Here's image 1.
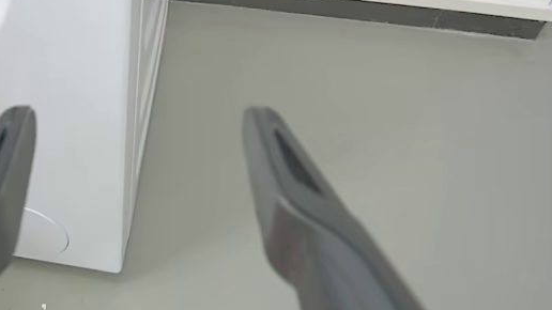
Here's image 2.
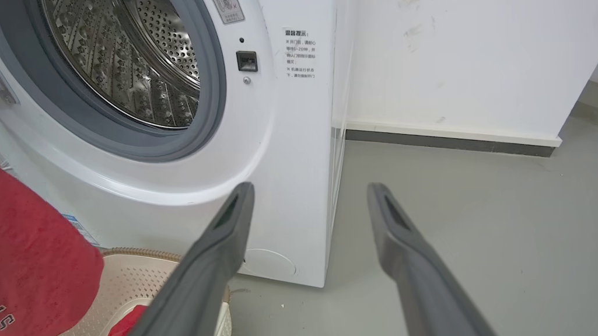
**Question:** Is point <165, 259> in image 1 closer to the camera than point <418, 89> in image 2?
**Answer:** Yes.

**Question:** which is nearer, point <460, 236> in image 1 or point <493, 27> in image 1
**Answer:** point <460, 236> in image 1

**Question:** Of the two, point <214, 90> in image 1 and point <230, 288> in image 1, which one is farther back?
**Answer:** point <214, 90> in image 1

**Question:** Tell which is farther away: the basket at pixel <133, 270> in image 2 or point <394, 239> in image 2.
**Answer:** basket at pixel <133, 270> in image 2

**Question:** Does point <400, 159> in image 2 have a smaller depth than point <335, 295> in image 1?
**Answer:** No.

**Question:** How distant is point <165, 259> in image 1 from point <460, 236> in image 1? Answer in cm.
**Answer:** 38.0

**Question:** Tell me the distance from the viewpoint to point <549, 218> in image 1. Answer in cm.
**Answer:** 82.4

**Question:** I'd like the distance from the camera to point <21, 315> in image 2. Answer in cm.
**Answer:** 26.7

